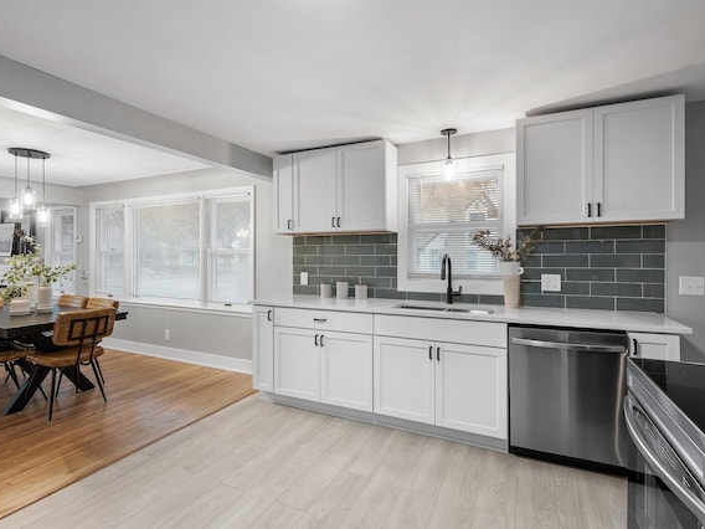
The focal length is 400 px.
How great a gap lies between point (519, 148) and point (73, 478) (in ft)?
11.5

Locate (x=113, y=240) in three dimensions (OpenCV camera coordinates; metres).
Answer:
(-3.37, -0.34, 5.50)

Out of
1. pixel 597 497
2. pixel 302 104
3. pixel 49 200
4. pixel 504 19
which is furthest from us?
pixel 49 200

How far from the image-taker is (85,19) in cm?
168

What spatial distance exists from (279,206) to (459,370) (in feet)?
7.19

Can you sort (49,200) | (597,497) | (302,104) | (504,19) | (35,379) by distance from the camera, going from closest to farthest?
1. (504,19)
2. (597,497)
3. (302,104)
4. (35,379)
5. (49,200)

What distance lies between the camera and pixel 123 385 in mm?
3946

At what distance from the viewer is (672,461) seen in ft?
3.44

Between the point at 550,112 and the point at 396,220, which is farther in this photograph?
the point at 396,220

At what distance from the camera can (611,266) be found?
287 cm

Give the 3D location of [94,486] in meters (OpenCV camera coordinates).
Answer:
(-1.46, 1.25, 2.20)

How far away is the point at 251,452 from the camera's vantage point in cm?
262

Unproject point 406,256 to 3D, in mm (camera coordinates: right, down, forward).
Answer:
(479, -73, 3584)

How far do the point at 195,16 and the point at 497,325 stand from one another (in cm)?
239

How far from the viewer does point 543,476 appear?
7.86 ft

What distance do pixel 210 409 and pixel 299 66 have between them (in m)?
2.76

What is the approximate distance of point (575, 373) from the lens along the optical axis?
2.44 m

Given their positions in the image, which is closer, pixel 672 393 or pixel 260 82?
pixel 672 393

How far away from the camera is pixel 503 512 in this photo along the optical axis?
2.05 meters

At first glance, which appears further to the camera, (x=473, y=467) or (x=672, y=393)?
(x=473, y=467)

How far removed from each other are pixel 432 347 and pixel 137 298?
4253mm

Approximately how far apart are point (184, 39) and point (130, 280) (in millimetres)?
4267

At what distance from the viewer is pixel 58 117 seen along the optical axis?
2.25 m
